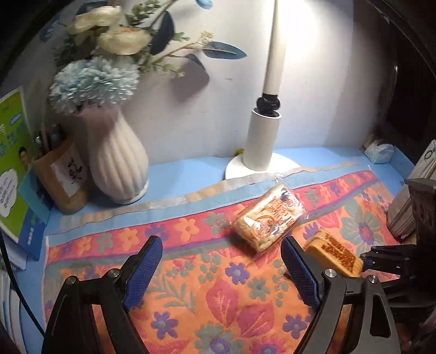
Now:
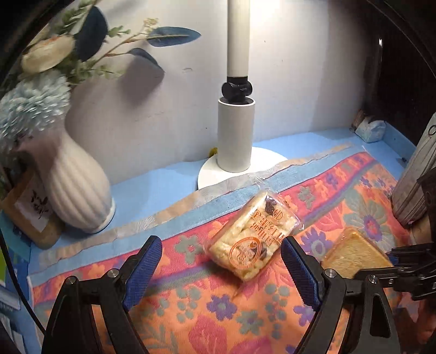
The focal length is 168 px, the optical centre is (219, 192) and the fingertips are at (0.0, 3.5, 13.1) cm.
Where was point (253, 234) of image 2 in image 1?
[270, 214]
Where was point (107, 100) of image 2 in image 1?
[156, 93]
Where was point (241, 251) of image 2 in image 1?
[260, 225]
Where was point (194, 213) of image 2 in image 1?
[222, 197]
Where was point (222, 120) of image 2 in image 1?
[253, 126]
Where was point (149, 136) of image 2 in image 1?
[187, 129]
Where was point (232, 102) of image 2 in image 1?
[263, 114]
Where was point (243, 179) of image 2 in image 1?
[263, 176]
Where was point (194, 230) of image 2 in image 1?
[222, 208]
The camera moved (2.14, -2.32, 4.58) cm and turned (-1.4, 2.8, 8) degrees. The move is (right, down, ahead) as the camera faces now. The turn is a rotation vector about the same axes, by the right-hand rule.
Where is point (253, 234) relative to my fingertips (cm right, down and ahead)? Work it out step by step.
Match in image 1: (270, 214)
Lens distortion: small
Without the rotation = (270, 214) rotated by (1.4, -2.8, -8) degrees = (263, 203)
Parallax in y = 203 - 234 = -31 px
Pixels from centre = 203 - 192 = 11 px
Depth = (focal length * move down - pixels from centre * move ahead) / parallax = (168 * (-2.32) - 11 * 4.58) / (-31) = (-389.76 - 50.38) / (-31) = -440.14 / (-31) = 14.2 cm
Right of the camera ~ 3.0 cm
Down from the camera ~ 3.7 cm
From the fingertips = (right, down, depth) - fingertips = (3.0, 3.7, 14.2) - (0.0, 3.5, 13.1) = (3.0, 0.2, 1.1) cm
Between the fingers? maybe
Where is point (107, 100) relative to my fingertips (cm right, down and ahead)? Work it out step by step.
Match in image 1: (156, 93)
Lens distortion: too large to triangulate
Estimated depth ~ 16.3 cm
Right of the camera ~ -15.0 cm
Down from the camera ~ -12.5 cm
From the fingertips = (right, down, depth) - fingertips = (-15.0, -12.5, 16.3) - (0.0, 3.5, 13.1) = (-15.0, -16.0, 3.2) cm
Between the fingers? no
